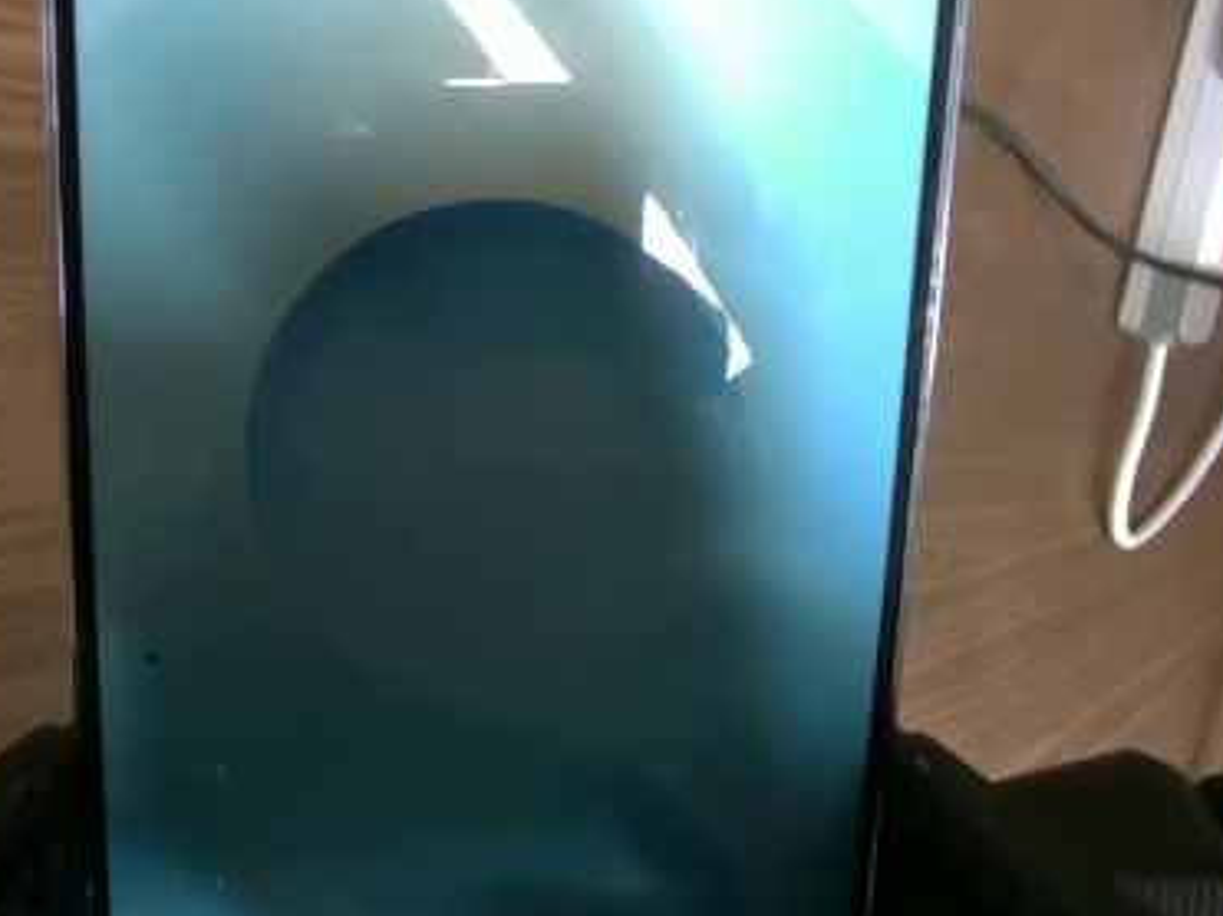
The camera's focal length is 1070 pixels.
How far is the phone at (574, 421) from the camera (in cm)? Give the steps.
Actual span ≈ 6.5 cm
Opposite edges: (67, 421), (921, 421)
Span in pixels = 921 - 67 = 854 px
Depth = focal length * actual span / span in pixels = 1070 * 6.5 / 854 = 8.1 cm
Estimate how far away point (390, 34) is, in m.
0.08
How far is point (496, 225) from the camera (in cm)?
7.9
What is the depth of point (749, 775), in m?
0.09
